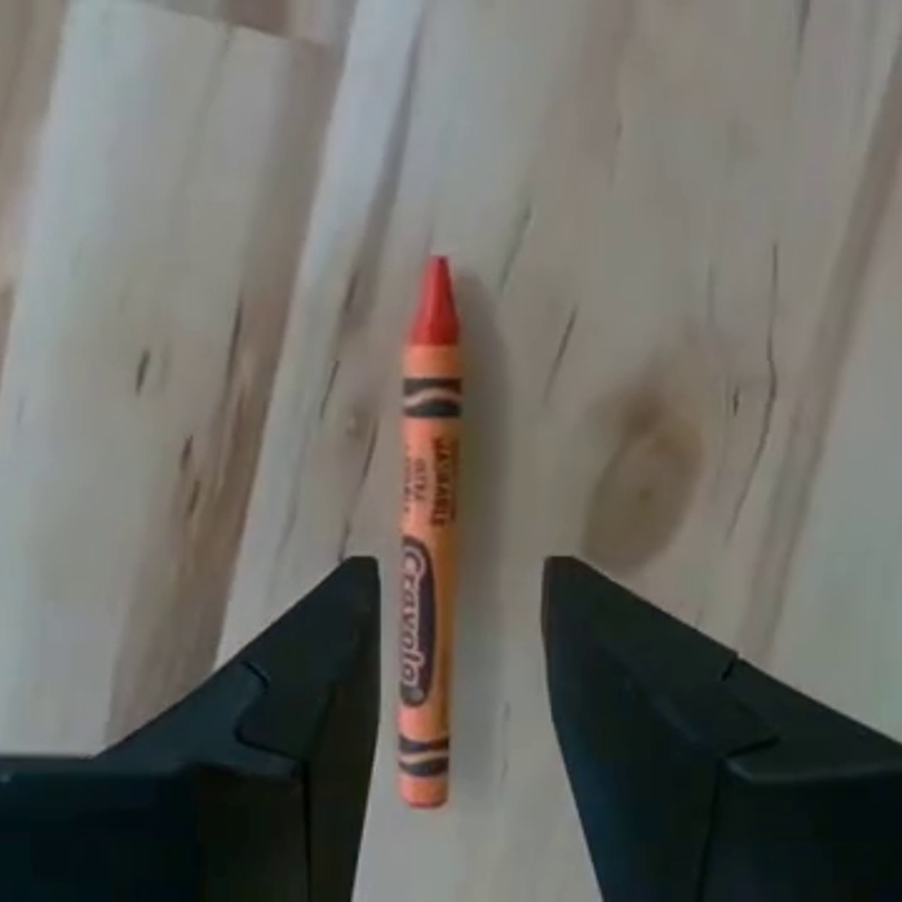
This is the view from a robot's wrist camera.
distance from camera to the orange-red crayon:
5 inches
